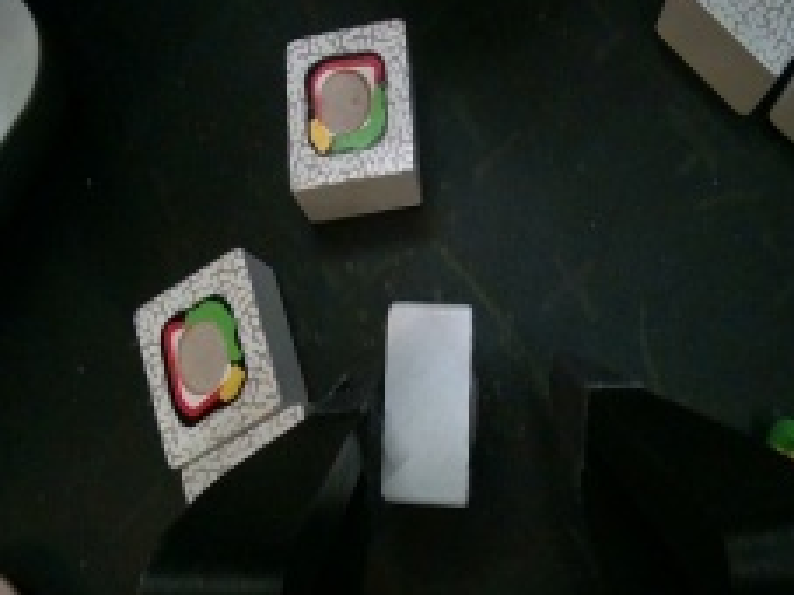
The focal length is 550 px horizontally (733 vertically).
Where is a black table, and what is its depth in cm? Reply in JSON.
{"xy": [585, 222], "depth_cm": 17.2}
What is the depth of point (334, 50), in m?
0.165
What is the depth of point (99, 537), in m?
0.174
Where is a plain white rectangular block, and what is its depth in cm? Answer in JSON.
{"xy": [431, 404], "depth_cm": 13.3}
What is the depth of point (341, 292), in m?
0.177
